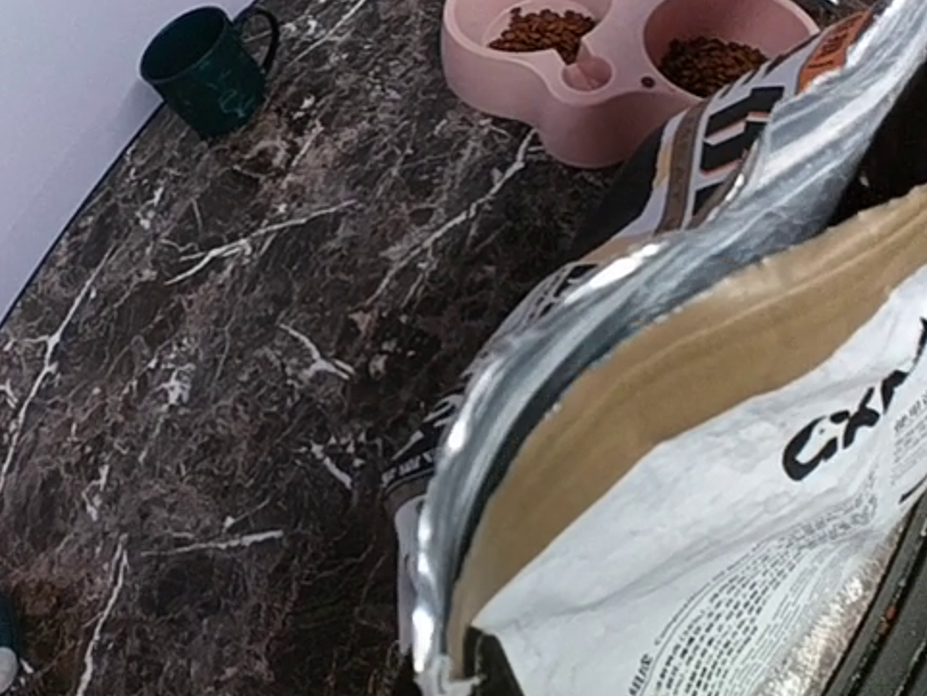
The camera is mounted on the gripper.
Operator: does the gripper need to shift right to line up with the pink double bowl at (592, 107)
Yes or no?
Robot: Yes
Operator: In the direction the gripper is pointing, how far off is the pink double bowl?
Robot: I'd say 355 mm.
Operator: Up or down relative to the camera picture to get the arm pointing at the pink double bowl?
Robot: Up, in its own frame.
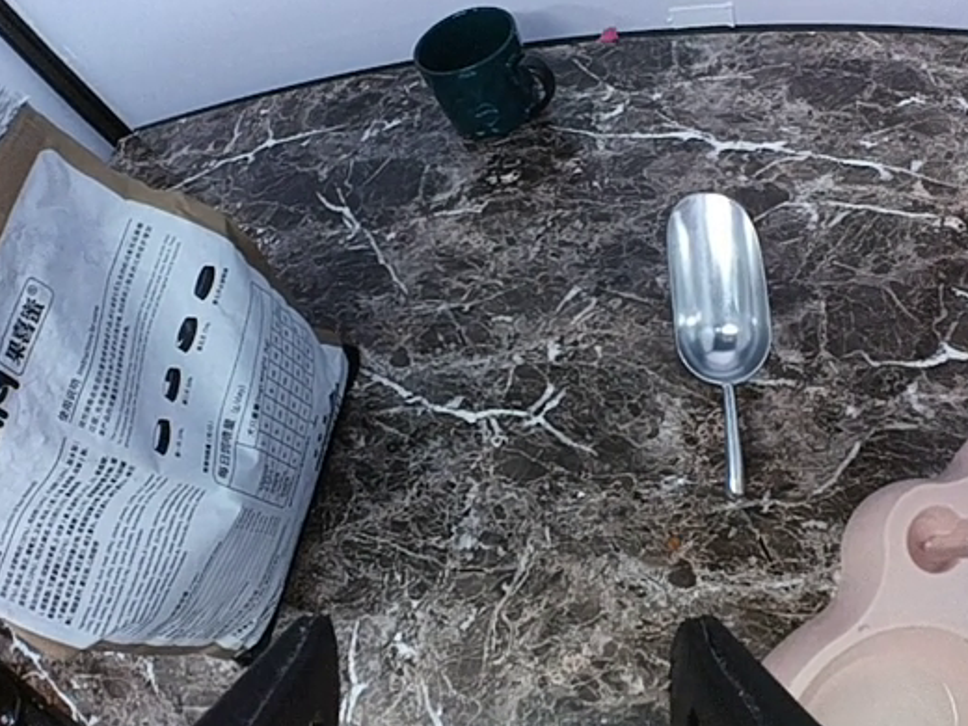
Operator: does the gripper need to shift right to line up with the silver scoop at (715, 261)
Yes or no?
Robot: Yes
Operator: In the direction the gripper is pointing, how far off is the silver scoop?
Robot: I'd say 275 mm.
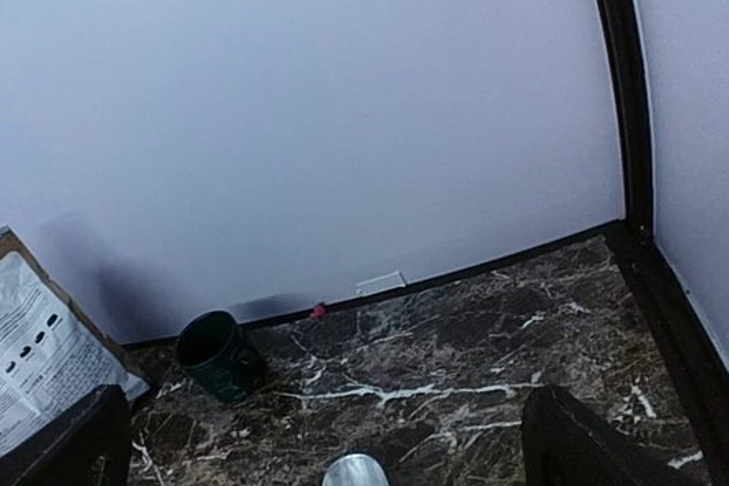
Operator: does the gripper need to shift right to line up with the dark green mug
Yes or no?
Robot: No
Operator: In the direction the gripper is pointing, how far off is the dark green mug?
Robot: I'd say 302 mm.
